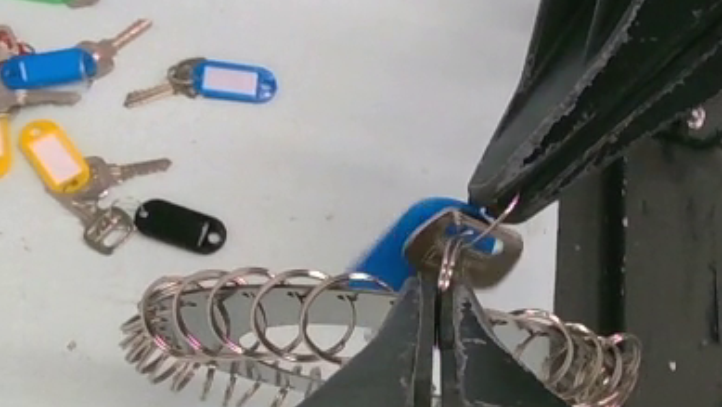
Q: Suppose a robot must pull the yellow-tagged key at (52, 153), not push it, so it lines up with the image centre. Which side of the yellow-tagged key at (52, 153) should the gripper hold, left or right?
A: Right
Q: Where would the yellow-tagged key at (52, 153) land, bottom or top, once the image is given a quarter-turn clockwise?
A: Top
